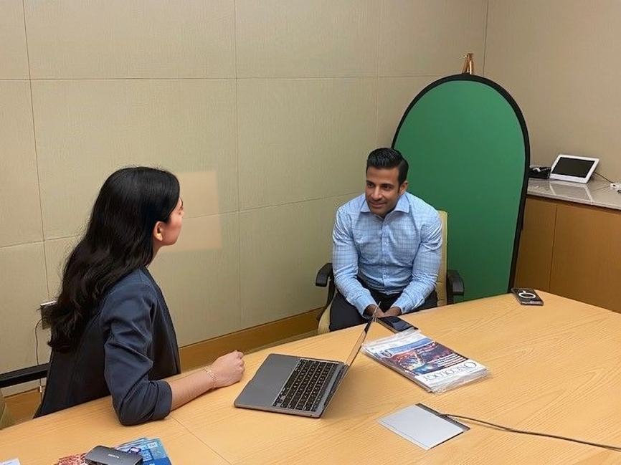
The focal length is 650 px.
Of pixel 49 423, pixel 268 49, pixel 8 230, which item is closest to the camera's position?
pixel 49 423

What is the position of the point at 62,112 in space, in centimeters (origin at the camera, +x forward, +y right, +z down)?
(266, -102, -49)

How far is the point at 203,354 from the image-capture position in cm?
333

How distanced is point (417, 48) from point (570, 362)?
8.05 ft

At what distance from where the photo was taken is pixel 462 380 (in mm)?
1725

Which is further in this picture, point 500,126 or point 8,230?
point 500,126

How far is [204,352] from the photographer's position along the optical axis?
333 centimetres

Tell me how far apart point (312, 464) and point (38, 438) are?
0.61 metres

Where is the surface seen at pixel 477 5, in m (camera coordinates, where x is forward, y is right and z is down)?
(4.06, 1.05, -1.43)

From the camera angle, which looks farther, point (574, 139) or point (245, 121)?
point (574, 139)

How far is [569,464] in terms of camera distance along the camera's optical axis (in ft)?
4.52

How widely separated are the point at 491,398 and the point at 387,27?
8.37 feet

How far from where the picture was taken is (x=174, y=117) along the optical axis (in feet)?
9.75

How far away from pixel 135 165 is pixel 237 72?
2.25ft

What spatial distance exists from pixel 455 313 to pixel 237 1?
181 centimetres

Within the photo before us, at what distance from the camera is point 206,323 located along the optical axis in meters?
3.31

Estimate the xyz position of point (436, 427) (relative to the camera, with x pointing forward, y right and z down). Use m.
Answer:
(1.50, 0.29, 0.45)

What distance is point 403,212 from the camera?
2885mm

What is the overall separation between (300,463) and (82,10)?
2095 millimetres

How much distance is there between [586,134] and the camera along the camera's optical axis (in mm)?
3721

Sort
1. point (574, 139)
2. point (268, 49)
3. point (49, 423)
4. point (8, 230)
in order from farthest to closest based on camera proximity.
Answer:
1. point (574, 139)
2. point (268, 49)
3. point (8, 230)
4. point (49, 423)

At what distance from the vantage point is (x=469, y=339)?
79.1 inches

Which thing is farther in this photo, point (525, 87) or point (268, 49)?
point (525, 87)
